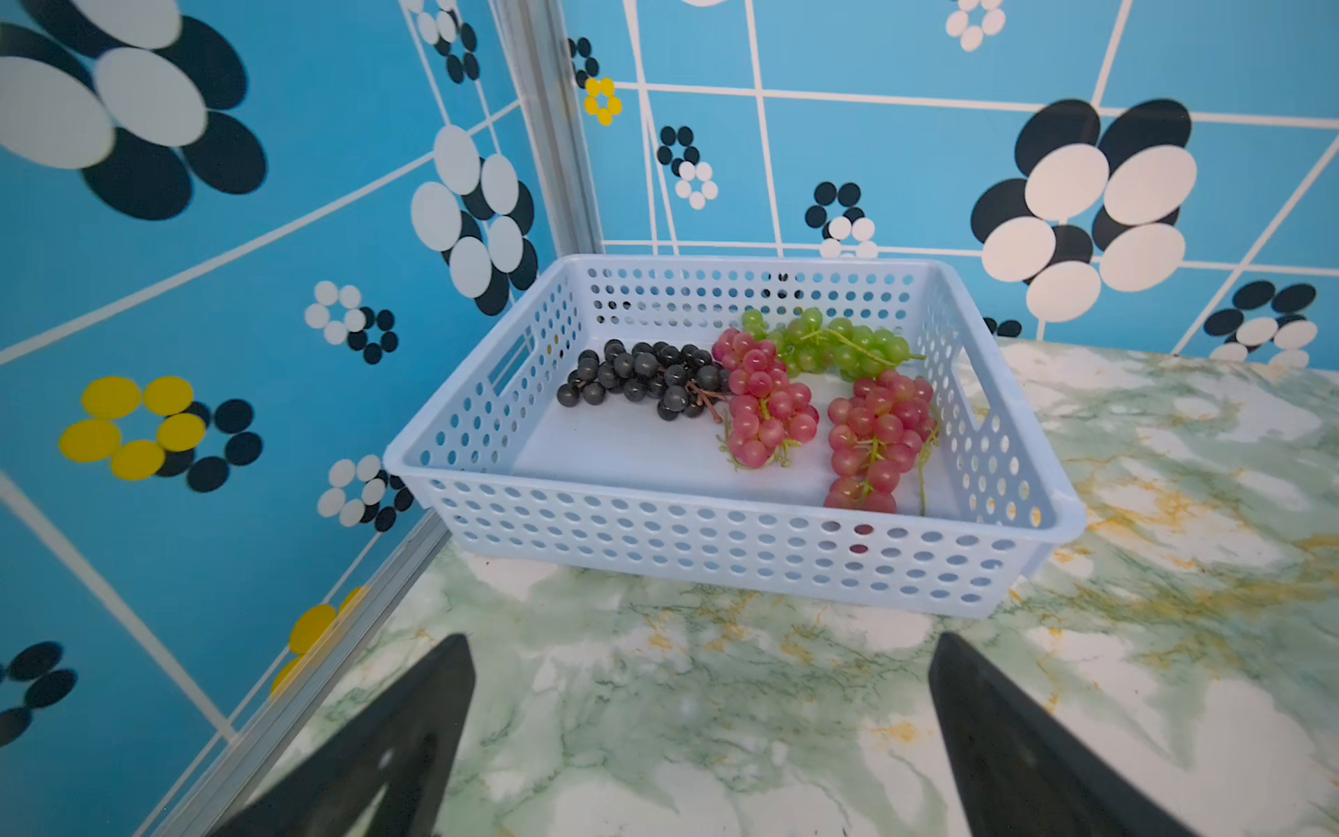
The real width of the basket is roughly 13.3in.
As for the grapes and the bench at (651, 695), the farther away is the grapes.
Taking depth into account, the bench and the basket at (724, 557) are 2.9in apart.
